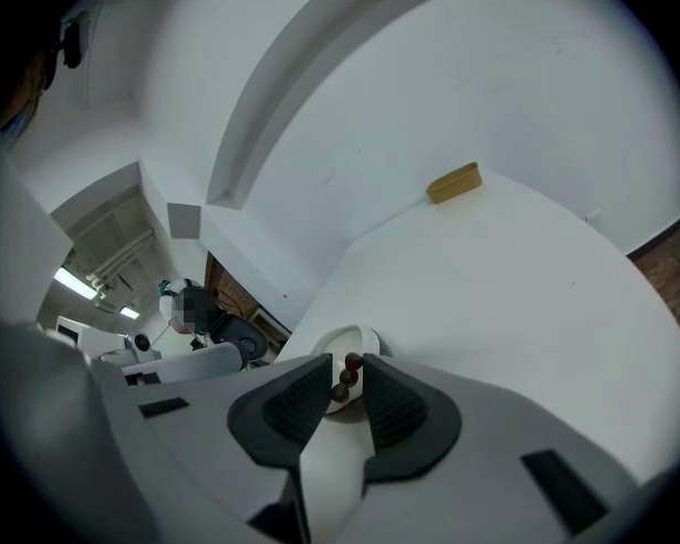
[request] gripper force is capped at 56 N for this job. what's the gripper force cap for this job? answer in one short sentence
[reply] the gripper force is capped at 56 N.
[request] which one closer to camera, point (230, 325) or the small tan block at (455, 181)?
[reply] the small tan block at (455, 181)
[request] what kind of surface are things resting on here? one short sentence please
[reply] they're resting on a smooth white tabletop.
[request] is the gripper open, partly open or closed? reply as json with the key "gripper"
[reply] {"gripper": "partly open"}
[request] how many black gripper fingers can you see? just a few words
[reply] two black fingers
